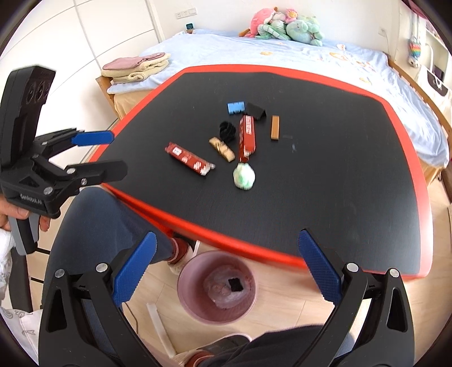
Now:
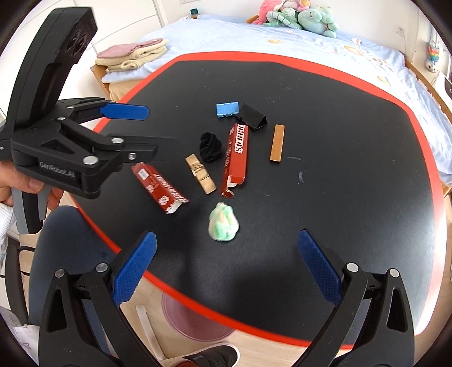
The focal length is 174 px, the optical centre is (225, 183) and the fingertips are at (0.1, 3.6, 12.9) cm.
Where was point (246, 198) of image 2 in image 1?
[257, 163]
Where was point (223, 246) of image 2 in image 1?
[245, 193]
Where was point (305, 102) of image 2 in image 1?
[294, 100]
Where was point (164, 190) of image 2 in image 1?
[196, 159]
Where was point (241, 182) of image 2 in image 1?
[253, 151]
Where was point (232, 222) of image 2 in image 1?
[251, 173]
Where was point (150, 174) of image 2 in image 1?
[182, 150]
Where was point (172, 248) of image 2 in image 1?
[207, 198]
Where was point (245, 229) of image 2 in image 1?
[258, 185]
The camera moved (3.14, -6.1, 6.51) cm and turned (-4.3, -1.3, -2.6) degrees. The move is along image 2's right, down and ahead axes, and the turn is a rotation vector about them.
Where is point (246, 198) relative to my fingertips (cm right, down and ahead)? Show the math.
In image 1: (257, 163)
Lens distortion: small
Corrected for the turn = (257, 163) rotated by (4.3, 1.3, 2.6) degrees = (263, 151)
Shift in y = 151 - 198 = -47 px
Pixels from centre = 151 - 183 = -32 px
Depth = (focal length × move down - pixels from centre × move ahead) / shift = (174 × (-6.1) - (-32) × 6.51) / (-47) = (-1061.4 - (-208.32)) / (-47) = -853.08 / (-47) = 18.2 cm
Right of the camera = (x - centre x) × depth / focal length = (246 - 225) × 18.2 / 174 = 2.2 cm
Down from the camera = (y - centre y) × depth / focal length = (198 - 183) × 18.2 / 174 = 1.6 cm
From the fingertips = (right, down, depth) - fingertips = (2.2, 1.6, 18.2) - (0.1, 3.6, 12.9) = (2.1, -2.0, 5.3) cm
Between the fingers? no
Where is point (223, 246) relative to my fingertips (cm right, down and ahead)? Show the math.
In image 1: (245, 193)
Lens distortion: small
Corrected for the turn = (245, 193) rotated by (4.3, 1.3, 2.6) degrees = (249, 181)
Shift in y = 181 - 246 = -65 px
Pixels from centre = 181 - 183 = -2 px
Depth = (focal length × move down - pixels from centre × move ahead) / shift = (174 × (-6.1) - (-2) × 6.51) / (-65) = (-1061.4 - (-13.02)) / (-65) = -1048.38 / (-65) = 16.1 cm
Right of the camera ≈ -0.2 cm
Down from the camera ≈ 6.1 cm
From the fingertips = (right, down, depth) - fingertips = (-0.2, 6.1, 16.1) - (0.1, 3.6, 12.9) = (-0.3, 2.5, 3.2) cm
Between the fingers? no
